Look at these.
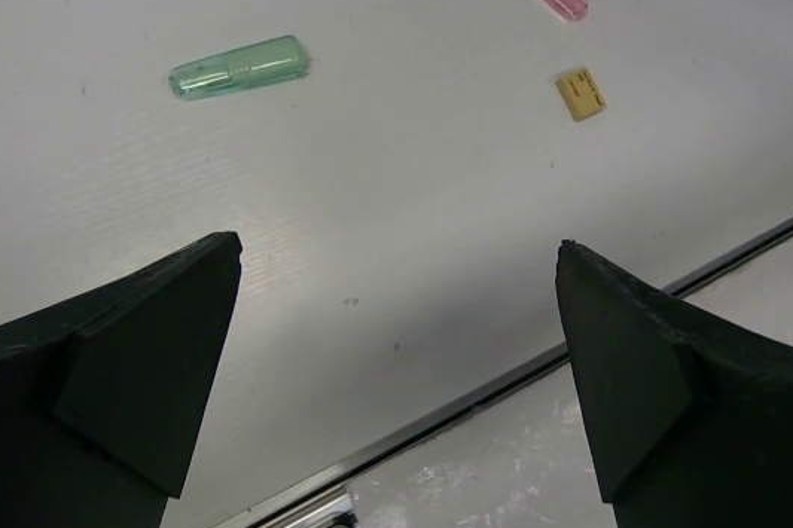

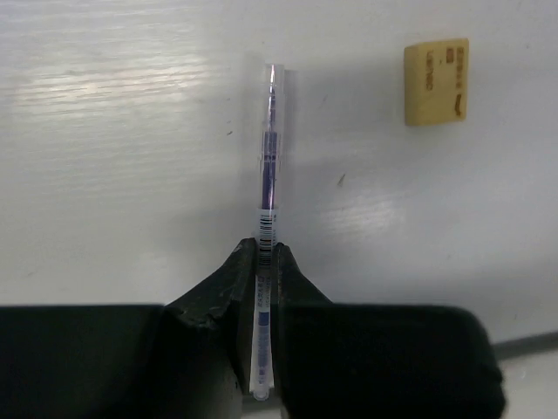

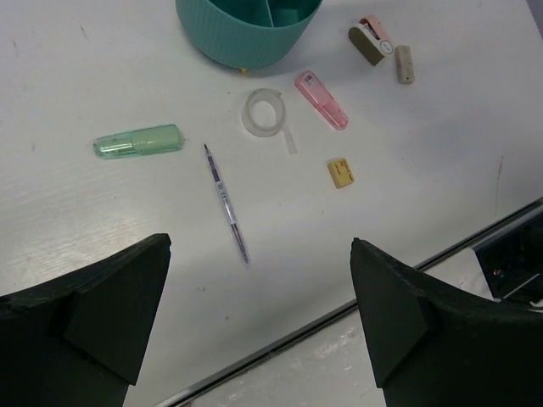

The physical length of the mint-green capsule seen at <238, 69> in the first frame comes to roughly 3.4 inches.
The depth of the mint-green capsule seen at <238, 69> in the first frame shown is 14.4 inches.
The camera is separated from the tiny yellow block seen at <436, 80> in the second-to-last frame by 5.3 inches.
